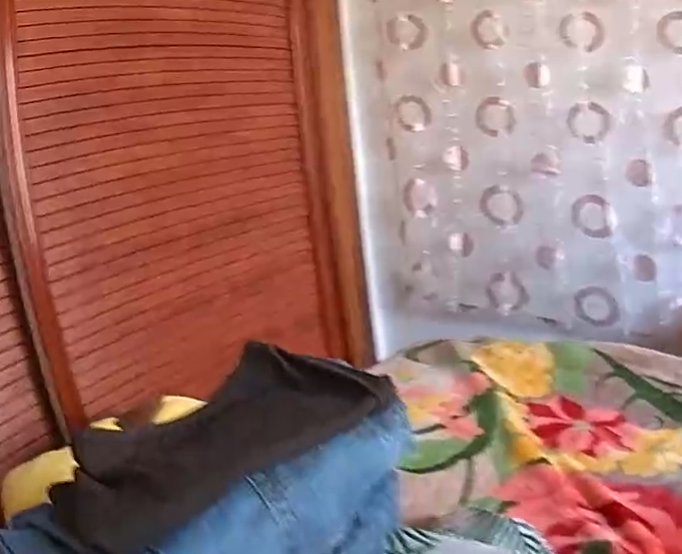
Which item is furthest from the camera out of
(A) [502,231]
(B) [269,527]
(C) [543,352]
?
(A) [502,231]

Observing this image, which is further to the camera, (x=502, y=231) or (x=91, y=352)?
(x=502, y=231)

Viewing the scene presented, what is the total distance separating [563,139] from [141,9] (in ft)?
4.57

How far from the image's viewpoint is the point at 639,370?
1.25m

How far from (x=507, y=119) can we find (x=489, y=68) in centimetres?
19.0

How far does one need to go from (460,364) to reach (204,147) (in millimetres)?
678

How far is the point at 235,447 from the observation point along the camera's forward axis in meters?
0.39

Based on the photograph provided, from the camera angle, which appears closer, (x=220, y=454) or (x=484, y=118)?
(x=220, y=454)

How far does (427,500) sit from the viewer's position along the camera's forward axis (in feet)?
2.94

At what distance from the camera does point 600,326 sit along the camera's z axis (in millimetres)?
1986

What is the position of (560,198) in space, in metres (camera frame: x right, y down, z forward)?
(0.691, -0.278, 1.993)

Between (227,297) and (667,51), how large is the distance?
1.48 m

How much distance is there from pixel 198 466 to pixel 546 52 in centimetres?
191.5

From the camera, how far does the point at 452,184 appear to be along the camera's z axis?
2219 millimetres

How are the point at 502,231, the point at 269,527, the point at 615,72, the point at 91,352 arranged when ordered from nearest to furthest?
1. the point at 269,527
2. the point at 91,352
3. the point at 615,72
4. the point at 502,231

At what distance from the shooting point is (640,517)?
2.620 feet

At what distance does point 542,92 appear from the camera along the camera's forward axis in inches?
77.19

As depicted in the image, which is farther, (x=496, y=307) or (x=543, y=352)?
(x=496, y=307)

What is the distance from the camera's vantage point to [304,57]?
4.417 feet

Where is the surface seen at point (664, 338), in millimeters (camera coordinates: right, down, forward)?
(1019, 152, 1853)

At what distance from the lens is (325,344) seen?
1.44 m

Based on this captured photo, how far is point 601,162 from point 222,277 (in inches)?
50.83

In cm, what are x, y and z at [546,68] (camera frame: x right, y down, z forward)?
(62.2, -70.8, 193.5)
